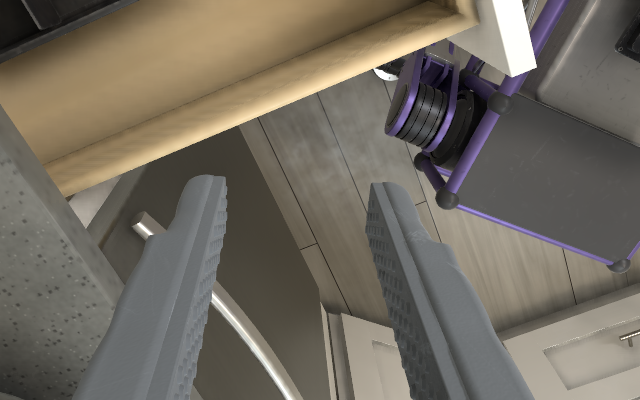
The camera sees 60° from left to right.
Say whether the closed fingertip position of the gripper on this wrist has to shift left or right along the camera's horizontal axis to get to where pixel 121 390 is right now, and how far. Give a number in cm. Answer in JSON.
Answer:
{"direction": "left", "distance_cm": 2.3}

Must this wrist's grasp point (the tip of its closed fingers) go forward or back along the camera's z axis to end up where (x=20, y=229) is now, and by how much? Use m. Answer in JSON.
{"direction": "forward", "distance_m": 0.190}

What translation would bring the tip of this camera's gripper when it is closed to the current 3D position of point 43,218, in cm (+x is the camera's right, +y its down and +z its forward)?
(-17.2, 1.1, 18.8)

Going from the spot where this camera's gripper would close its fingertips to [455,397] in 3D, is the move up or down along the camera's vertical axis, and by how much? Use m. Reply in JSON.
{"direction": "down", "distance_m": 0.030}

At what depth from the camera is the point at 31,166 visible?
0.355 meters

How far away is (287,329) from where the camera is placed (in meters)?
0.909

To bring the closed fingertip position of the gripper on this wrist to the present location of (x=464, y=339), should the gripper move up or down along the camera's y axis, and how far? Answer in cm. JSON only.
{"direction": "down", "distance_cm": 2.4}

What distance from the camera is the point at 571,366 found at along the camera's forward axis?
51.55 inches

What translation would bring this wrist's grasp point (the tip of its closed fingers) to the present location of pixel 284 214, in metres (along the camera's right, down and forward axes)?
(-0.083, 0.035, 1.218)

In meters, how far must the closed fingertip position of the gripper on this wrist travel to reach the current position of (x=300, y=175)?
1.178

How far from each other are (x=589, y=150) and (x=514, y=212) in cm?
12.9

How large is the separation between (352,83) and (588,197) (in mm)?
623

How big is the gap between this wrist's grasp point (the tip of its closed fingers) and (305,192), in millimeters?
1196

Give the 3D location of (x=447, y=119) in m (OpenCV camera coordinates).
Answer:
(0.180, -0.113, 0.774)

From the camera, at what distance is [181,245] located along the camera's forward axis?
0.122 m

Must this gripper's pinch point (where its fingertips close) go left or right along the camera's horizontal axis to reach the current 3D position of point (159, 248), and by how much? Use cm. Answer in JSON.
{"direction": "left", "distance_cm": 2.9}

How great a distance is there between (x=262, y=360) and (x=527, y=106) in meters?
0.463

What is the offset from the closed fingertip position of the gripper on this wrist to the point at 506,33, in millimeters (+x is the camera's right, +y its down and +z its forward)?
(134, -115, 208)

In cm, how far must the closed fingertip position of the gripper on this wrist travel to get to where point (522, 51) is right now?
28.0

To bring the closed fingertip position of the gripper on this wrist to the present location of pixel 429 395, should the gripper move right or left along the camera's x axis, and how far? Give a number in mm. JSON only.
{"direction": "right", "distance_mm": 26}
